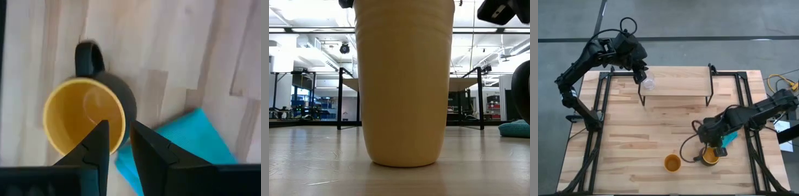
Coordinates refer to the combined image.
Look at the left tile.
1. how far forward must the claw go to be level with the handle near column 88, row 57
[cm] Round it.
About 11 cm along the axis.
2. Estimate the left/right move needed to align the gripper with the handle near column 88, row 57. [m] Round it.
0.03 m to the left.
